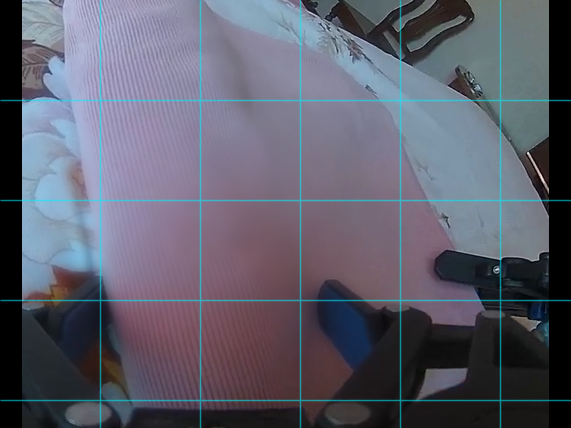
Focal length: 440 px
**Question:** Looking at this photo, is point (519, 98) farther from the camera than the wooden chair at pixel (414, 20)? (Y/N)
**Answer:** N

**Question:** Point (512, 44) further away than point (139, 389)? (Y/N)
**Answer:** Y

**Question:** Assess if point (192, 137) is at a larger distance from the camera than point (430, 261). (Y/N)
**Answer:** N

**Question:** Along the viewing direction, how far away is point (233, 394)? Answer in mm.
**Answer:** 121 millimeters

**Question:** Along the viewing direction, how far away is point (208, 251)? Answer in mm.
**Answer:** 132 millimeters

